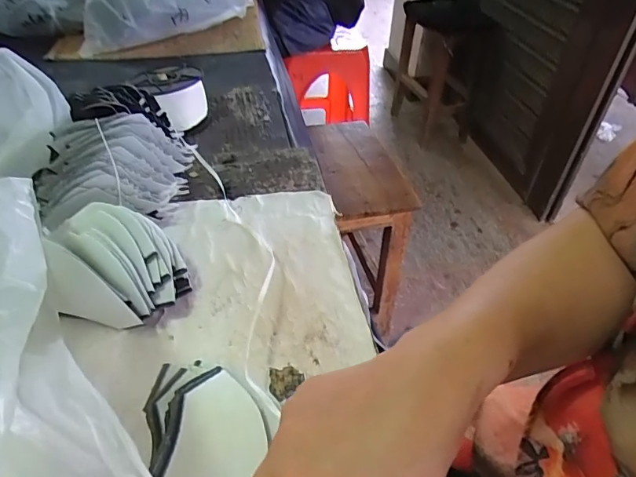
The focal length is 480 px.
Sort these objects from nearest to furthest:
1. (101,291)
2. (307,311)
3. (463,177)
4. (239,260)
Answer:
(101,291) → (307,311) → (239,260) → (463,177)

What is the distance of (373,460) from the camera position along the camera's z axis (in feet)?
0.685

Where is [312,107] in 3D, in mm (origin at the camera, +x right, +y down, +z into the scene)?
(-25, -564, 2039)

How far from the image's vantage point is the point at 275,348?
13.74 inches

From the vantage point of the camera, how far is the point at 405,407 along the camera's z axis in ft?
0.708

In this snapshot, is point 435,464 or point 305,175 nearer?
point 435,464

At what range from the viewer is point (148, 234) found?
1.183 ft

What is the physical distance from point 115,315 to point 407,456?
230 millimetres

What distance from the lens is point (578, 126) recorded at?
1.465 meters

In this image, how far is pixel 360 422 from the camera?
0.704 feet

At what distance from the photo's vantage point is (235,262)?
41.3 cm

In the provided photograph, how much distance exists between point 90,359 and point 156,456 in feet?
0.313

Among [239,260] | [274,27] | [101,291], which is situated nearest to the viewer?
[101,291]

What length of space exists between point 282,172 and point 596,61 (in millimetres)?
1378

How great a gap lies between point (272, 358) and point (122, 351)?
0.109 m

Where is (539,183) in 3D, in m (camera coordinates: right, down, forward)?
(0.748, -0.184, 1.603)

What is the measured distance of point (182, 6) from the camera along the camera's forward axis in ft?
2.718

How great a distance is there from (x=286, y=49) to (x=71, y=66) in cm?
80.1

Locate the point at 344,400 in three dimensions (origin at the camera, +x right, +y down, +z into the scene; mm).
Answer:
(13, 77, 227)

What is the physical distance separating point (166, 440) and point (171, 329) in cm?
9.4

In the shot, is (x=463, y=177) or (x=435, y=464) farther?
(x=463, y=177)

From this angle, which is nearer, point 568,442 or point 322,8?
point 568,442

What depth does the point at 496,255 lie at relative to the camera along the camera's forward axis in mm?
1586
